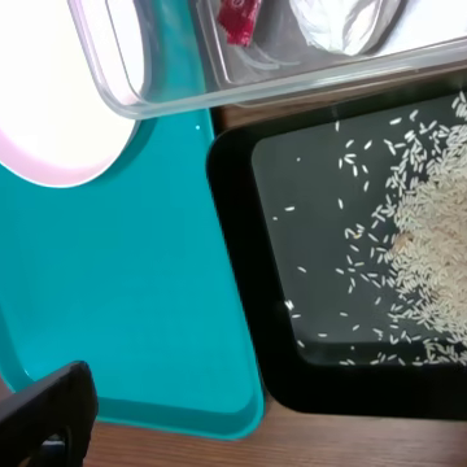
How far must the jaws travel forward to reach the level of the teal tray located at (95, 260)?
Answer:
24.0 centimeters.
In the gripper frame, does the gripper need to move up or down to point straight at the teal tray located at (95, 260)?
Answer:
Down.
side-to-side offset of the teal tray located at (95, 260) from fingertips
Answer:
16.1 centimeters left.
